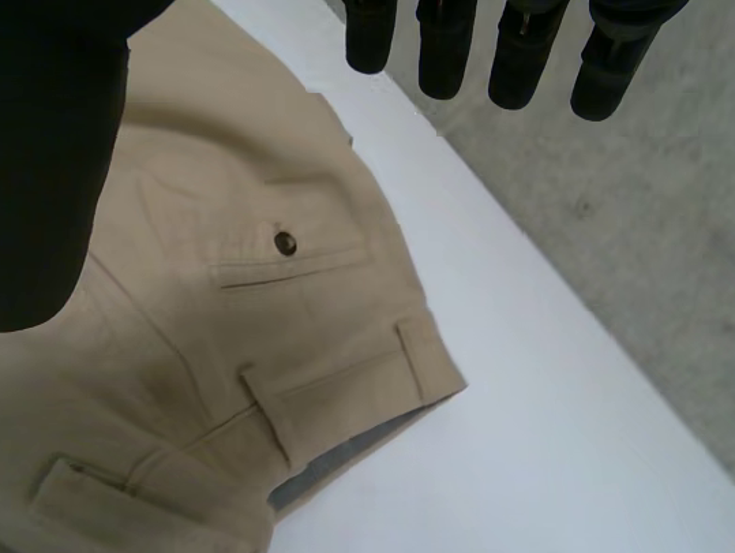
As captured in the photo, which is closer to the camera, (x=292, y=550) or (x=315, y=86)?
(x=292, y=550)

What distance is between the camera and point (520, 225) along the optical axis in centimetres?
70.4

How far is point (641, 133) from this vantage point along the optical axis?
607mm

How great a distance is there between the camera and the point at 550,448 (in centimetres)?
43.2

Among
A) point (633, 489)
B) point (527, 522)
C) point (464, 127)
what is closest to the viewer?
point (527, 522)

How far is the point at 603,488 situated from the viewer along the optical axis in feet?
1.464

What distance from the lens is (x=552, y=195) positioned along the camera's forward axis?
0.674 m

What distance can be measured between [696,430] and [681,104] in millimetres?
375

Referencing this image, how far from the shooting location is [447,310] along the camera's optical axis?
1.511 ft

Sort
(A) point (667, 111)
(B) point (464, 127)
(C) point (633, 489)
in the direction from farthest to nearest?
(B) point (464, 127), (A) point (667, 111), (C) point (633, 489)

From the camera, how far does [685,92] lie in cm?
57.7

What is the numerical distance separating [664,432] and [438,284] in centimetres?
33.3

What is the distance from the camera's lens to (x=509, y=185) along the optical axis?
70.1cm

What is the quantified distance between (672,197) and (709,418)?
26.2 centimetres

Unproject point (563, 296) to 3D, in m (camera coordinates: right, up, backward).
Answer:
(0.236, -0.025, -0.656)

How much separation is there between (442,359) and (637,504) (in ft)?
0.786

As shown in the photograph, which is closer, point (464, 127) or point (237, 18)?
point (237, 18)

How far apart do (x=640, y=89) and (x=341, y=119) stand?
328 millimetres

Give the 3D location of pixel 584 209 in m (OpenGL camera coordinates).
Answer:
(0.261, 0.080, -0.658)

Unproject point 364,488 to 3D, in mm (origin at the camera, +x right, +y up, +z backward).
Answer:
(-2, -117, -296)

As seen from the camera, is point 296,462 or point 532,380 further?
point 532,380

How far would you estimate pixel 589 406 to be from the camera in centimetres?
52.1

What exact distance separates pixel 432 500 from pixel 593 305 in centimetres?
44.1
